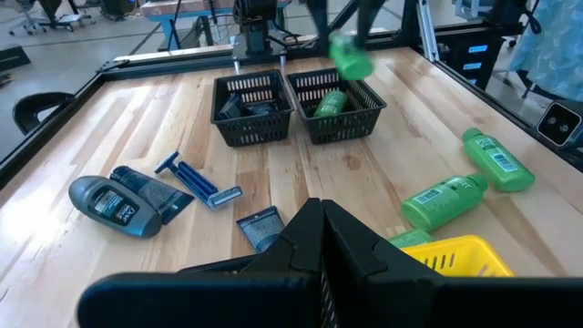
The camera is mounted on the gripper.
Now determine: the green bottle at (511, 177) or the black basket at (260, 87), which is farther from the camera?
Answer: black basket
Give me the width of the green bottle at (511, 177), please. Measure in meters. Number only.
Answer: 0.037
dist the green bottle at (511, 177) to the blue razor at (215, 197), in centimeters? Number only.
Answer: 32.0
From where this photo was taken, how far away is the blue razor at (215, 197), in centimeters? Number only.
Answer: 32.9
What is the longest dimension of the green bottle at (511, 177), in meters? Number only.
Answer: 0.097
